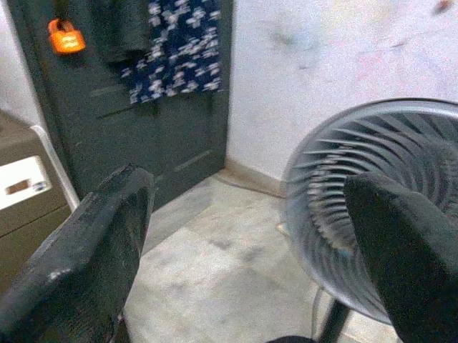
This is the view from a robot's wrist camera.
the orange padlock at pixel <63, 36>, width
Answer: About 7.7cm.
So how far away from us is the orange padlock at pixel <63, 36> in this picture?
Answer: That's 73.2cm.
